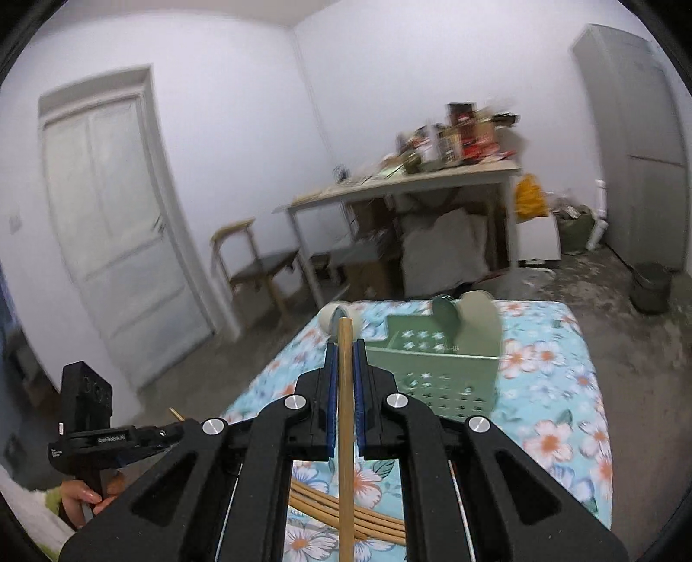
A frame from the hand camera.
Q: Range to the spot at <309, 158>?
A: Approximately 2.28 m.
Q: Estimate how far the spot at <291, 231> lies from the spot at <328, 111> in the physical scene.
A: About 1.33 m, straight-line.
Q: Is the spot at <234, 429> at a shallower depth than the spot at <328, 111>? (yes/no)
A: Yes
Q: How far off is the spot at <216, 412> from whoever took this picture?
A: That's 1.06 m.
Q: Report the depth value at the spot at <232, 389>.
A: I'd estimate 1.20 m.
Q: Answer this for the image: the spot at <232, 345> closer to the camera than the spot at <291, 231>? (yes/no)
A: Yes
